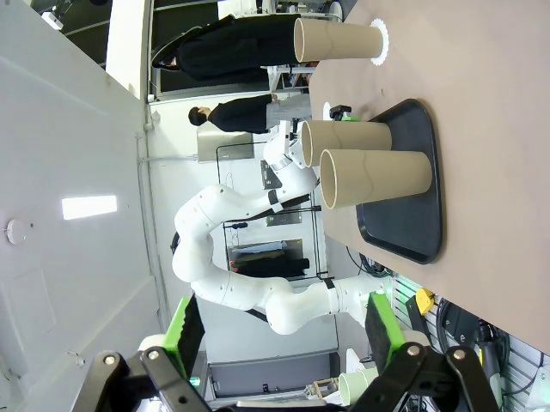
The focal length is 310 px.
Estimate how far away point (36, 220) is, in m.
1.86
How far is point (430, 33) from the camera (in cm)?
36.1
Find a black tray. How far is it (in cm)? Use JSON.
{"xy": [404, 227], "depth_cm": 53.4}
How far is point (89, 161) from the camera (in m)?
2.77
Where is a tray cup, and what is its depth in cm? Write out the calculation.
Position in the image: (356, 176)
Opposite edges: (375, 150), (375, 201)
Apparent size = 201 − 150 = 51 px
True size ≈ 7.2 cm
Distance from the camera = focal length × true size / apparent size = 310 × 7.2 / 51 = 43.8 cm
